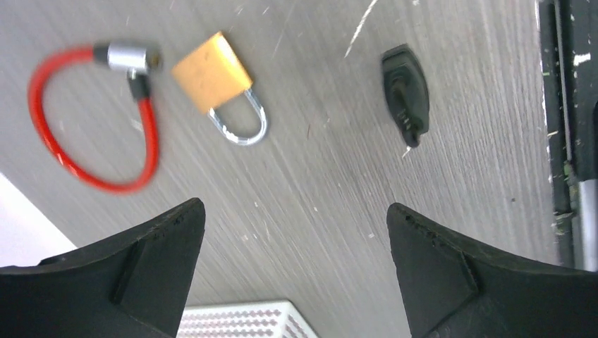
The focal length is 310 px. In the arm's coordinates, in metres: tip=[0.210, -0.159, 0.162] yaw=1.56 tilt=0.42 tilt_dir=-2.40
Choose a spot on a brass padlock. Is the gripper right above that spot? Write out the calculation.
Brass padlock: at (210, 75)
Going straight down, the gripper lands at: (344, 105)
Error right in the picture ≈ -0.118 m
Error up in the picture ≈ 0.022 m
Picture right, in the arm's axes = (cos(yaw), sin(yaw)) = (cos(1.56), sin(1.56)) = (0.011, 1.000)
Picture up, in the arm's axes = (-sin(yaw), cos(yaw)) = (-1.000, 0.011)
Move = error right × picture right + error up × picture up = -0.118 × (0.011, 1.000) + 0.022 × (-1.000, 0.011) = (-0.023, -0.118) m
New position = tip + move = (0.210, -0.159) + (-0.023, -0.118) = (0.187, -0.277) m
Length of the move = √((-0.023)² + (-0.118)²) = 0.120 m
Lined up (within 0.02 m)? 0.120 ≥ 0.02, so no
